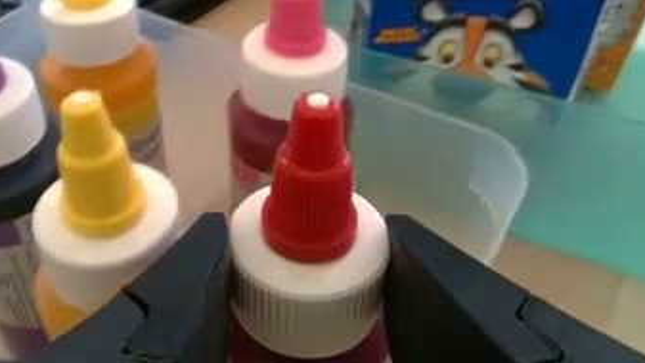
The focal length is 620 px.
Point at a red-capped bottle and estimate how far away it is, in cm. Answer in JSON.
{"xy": [297, 54], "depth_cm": 15.3}
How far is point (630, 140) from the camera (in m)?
0.186
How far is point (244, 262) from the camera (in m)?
0.095
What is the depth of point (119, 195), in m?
0.106
